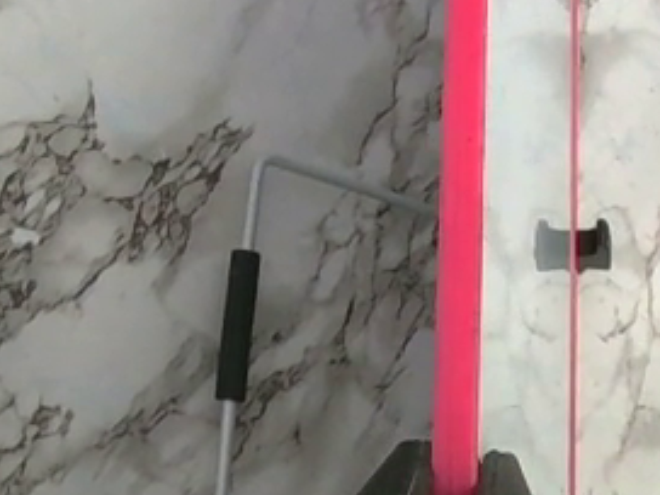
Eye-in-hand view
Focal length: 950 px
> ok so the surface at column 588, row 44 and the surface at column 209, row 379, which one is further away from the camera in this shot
The surface at column 588, row 44 is further away.
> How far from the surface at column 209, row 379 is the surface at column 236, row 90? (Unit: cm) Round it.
The distance is about 11 centimeters.
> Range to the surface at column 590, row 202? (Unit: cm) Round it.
Around 45 centimeters.
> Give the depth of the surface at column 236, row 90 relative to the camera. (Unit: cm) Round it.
Approximately 37 centimeters.
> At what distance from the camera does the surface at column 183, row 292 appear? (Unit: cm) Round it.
It's 34 centimeters away.
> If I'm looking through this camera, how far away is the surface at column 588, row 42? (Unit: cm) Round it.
I'd say 48 centimeters.
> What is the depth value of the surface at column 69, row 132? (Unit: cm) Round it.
Approximately 33 centimeters.
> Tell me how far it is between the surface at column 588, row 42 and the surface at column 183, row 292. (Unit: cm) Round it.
Best guess: 26 centimeters.
